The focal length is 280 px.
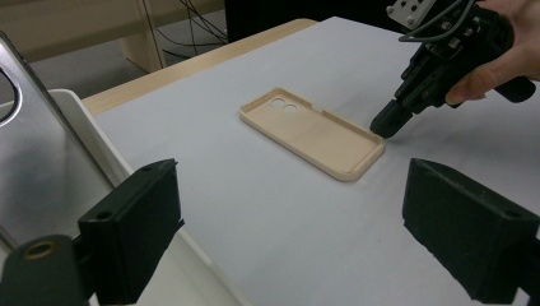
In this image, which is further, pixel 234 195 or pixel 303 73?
pixel 303 73

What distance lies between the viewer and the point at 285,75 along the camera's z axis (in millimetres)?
435

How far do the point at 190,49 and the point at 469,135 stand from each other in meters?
2.035

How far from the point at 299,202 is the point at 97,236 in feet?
0.686

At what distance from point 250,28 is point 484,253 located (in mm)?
1628

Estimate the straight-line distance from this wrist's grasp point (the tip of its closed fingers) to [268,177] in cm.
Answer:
16.8

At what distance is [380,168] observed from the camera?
0.289m

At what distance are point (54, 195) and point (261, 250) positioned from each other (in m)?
0.168

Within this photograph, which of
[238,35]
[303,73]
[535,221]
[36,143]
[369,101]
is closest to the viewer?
[535,221]

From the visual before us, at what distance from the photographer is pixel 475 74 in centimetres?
23.7

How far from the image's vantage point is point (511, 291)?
67 millimetres

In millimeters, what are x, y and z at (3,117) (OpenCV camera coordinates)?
(-191, -25, 197)

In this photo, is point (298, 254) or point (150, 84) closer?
point (298, 254)

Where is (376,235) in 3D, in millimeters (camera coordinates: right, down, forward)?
(90, 69, 233)

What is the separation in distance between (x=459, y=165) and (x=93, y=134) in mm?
351

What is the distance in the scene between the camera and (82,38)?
1357 mm

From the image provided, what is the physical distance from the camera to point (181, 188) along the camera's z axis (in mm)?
271

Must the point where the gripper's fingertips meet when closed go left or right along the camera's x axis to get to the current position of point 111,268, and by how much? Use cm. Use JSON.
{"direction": "left", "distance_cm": 4.7}

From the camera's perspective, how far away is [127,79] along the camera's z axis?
1.797 m

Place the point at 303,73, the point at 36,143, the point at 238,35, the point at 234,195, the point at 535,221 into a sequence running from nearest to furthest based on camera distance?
the point at 535,221
the point at 36,143
the point at 234,195
the point at 303,73
the point at 238,35

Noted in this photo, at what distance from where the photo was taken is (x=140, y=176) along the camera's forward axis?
8.3cm

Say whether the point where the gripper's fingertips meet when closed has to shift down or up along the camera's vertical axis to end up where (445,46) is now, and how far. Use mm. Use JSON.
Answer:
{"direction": "up", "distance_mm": 104}

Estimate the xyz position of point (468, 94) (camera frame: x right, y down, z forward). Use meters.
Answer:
(0.177, -0.052, 0.245)

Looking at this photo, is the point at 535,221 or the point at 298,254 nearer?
the point at 535,221

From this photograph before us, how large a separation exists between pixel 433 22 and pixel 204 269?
0.250 m

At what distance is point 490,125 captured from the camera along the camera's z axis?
342 mm

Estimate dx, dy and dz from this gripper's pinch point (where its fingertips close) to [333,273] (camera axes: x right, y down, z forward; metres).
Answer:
(0.038, 0.084, 0.096)
